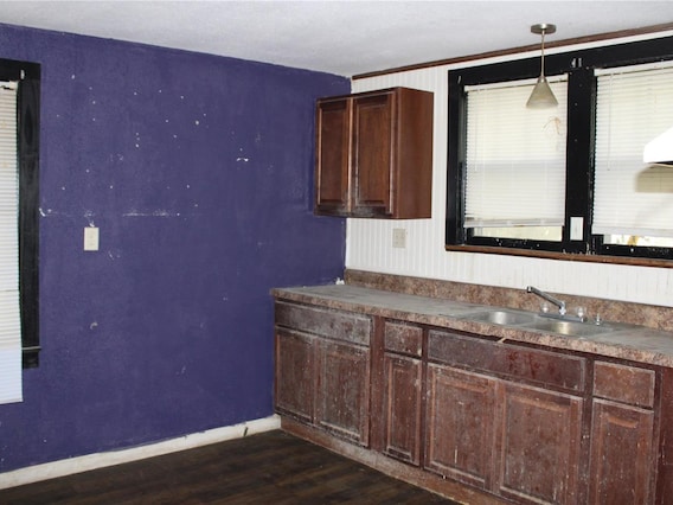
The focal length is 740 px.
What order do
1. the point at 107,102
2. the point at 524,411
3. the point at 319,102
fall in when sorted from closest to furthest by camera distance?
the point at 524,411, the point at 107,102, the point at 319,102

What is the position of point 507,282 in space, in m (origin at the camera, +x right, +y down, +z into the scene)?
(0.95, 0.17, 4.08)

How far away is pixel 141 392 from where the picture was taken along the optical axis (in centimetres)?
422

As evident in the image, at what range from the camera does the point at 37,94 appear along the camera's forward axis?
12.5 ft

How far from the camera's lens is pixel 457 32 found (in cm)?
367

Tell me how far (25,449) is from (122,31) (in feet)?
7.28

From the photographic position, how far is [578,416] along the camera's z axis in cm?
306

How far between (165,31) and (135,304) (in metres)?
1.49

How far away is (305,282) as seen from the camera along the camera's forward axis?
4927 millimetres

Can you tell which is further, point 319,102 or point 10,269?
point 319,102

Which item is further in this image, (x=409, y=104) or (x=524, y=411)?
(x=409, y=104)

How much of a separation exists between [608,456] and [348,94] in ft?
9.22

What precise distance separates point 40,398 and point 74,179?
1.16 meters

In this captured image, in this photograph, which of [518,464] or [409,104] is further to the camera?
[409,104]

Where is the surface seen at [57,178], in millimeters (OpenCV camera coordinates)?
(-1458, -387, 3888)

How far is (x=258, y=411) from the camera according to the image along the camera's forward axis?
474 cm

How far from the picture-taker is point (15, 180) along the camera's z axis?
3.77 meters

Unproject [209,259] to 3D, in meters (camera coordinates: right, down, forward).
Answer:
(-0.77, 0.04, 4.46)

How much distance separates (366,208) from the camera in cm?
447

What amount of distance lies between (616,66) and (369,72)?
1790 mm

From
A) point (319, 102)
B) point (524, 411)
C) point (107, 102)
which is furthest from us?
point (319, 102)

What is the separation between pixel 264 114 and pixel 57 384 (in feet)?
6.58

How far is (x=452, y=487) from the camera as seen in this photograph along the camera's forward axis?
12.2 feet
